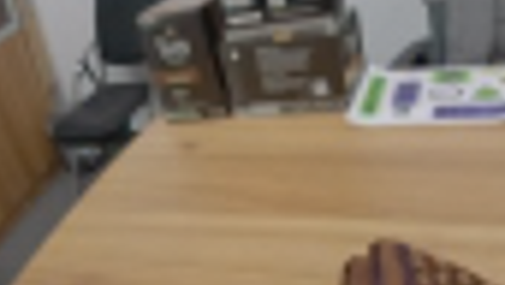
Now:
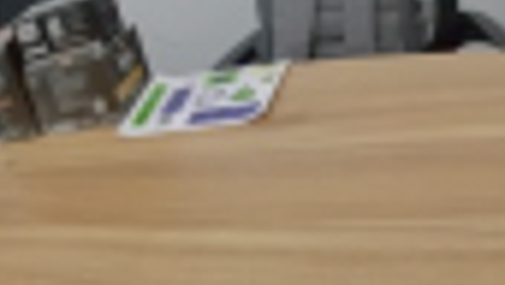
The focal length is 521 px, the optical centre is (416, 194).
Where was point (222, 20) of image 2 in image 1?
hidden
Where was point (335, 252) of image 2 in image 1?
out of view
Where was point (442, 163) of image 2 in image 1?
out of view
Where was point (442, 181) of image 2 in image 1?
out of view
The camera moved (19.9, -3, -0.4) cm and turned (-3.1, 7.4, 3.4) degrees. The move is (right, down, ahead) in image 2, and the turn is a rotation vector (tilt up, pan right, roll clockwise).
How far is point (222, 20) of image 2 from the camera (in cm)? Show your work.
Match in image 1: hidden, so can't triangulate
Estimated depth ≈ 161.8 cm
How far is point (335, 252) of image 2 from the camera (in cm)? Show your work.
Match in image 1: out of view, so can't triangulate
Estimated depth ≈ 38.4 cm
